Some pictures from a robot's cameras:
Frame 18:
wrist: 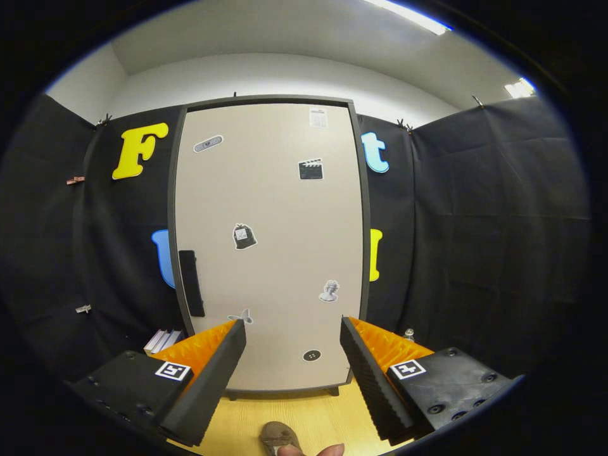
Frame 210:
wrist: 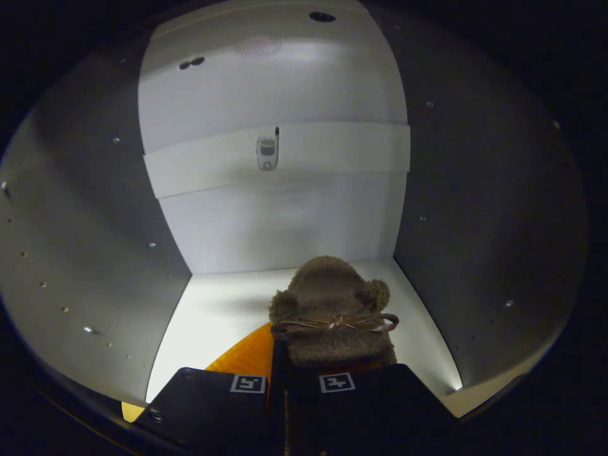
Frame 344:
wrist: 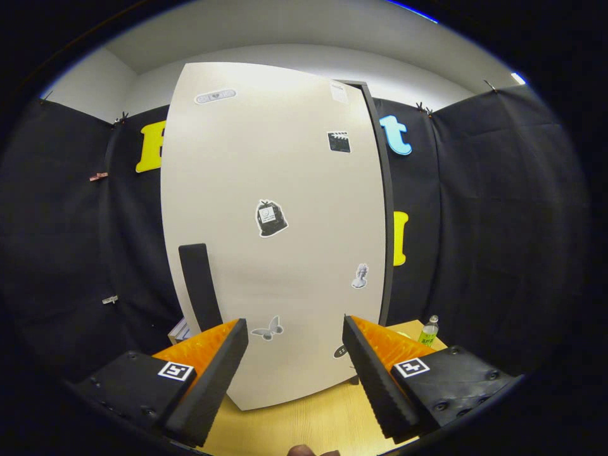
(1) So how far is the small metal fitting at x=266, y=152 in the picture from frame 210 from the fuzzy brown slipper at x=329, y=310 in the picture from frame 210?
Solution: 20.2 cm.
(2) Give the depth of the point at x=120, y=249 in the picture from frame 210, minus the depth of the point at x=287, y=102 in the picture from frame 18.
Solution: -19.6 cm.
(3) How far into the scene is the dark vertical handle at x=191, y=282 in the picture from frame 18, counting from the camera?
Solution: 32.2 cm.
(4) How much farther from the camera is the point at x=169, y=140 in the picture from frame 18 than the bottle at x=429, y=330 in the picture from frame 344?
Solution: 29.0 cm.
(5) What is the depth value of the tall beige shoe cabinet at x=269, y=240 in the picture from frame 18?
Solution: 35.3 cm.
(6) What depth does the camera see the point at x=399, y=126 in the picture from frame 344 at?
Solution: 86.1 cm.
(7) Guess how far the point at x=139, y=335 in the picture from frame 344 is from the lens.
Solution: 63.4 cm.
